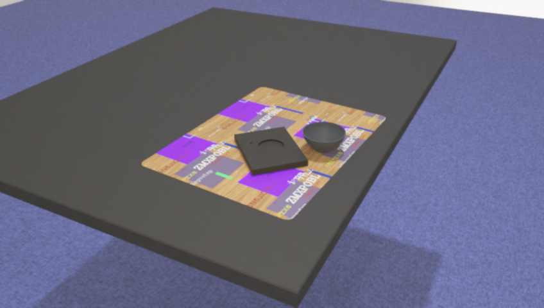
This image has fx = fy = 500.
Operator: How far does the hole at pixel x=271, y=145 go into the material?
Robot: about 0.4 cm
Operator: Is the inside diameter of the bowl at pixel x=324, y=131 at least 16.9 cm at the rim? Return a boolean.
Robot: false
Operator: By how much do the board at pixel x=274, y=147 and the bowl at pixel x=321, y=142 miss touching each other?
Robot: about 1.7 cm
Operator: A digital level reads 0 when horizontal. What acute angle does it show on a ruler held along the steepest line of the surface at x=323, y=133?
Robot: about 54 degrees
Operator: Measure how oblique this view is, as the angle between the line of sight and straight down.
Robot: about 59 degrees
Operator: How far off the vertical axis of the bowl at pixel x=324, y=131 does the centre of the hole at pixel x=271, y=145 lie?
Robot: about 9.8 cm
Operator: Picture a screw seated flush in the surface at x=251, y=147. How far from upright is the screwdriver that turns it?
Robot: about 0 degrees
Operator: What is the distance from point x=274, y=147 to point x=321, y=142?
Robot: about 9.3 cm
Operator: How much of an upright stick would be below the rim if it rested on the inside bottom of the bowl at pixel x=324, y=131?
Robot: about 3.2 cm
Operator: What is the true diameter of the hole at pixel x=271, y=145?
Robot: about 4.9 cm
